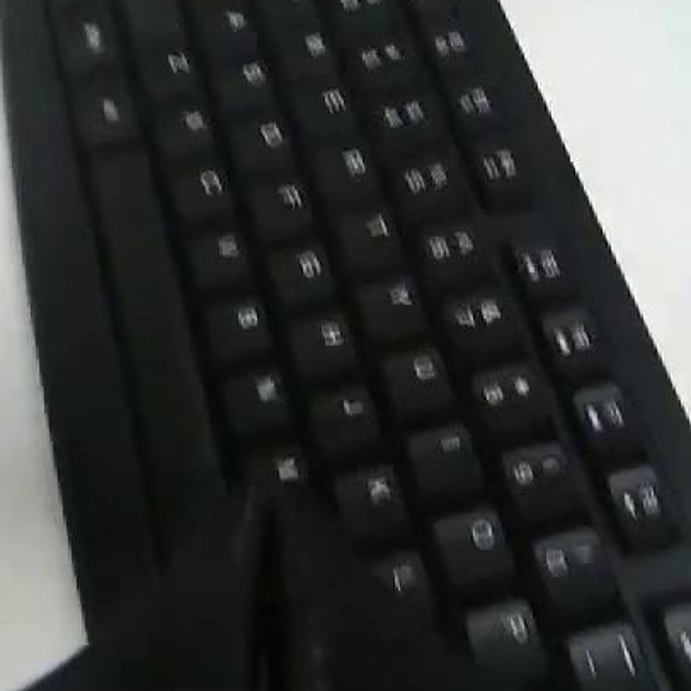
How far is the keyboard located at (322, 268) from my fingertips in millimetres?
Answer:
105mm
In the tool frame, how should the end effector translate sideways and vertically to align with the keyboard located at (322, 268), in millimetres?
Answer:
right by 16mm; up by 21mm
